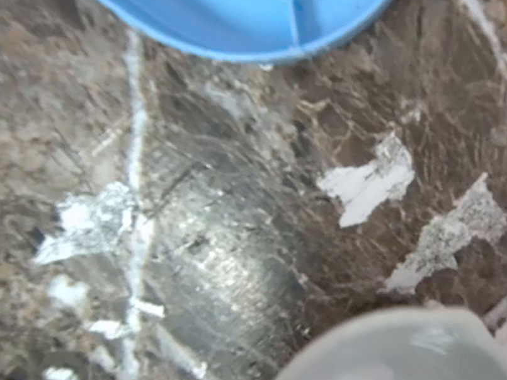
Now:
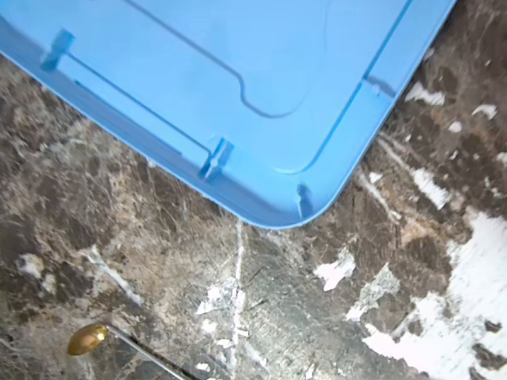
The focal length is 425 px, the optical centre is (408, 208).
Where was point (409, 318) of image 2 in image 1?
out of view
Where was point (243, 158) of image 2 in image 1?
out of view
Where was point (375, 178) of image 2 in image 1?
out of view
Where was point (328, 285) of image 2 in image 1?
[350, 216]
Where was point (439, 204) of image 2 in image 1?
out of view
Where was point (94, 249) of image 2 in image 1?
out of view
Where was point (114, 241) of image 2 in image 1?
out of view
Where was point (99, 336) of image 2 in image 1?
out of view
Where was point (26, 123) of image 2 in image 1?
out of view
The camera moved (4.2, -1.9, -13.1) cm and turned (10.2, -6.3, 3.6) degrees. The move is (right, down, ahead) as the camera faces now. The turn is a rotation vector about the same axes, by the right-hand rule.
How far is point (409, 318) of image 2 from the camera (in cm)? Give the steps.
Match in image 1: out of view, so can't triangulate
Depth ≈ 23.4 cm
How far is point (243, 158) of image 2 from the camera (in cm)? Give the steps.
Match in image 1: out of view, so can't triangulate
Depth ≈ 23.4 cm
